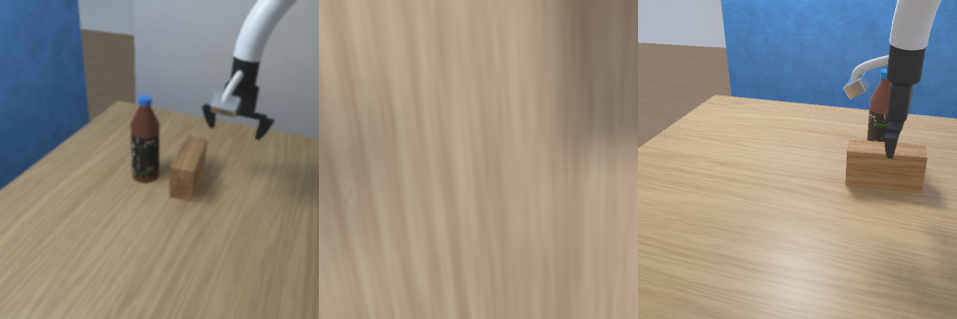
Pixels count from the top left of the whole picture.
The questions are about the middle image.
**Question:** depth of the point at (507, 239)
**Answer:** 29.2cm

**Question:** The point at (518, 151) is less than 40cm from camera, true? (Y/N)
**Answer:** Y

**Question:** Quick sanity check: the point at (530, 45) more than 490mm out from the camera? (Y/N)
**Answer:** N

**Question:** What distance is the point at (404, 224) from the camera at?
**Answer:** 28.7cm

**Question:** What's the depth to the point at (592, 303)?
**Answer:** 31.1cm

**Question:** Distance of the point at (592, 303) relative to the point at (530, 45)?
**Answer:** 11.2cm

